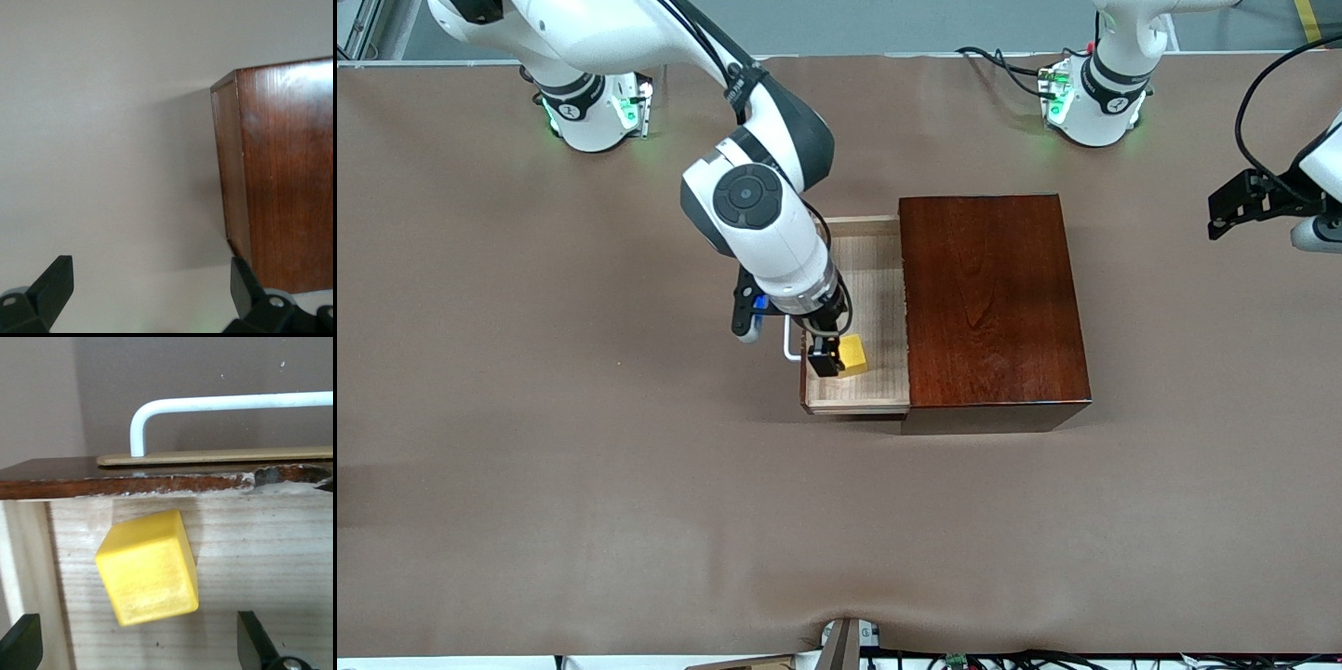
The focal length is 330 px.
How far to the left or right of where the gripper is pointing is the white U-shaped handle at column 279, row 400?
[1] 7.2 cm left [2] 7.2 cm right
2
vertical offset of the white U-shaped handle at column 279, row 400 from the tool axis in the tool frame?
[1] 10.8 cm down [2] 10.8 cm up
2
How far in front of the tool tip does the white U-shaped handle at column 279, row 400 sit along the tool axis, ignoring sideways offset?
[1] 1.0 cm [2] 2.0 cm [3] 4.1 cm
2
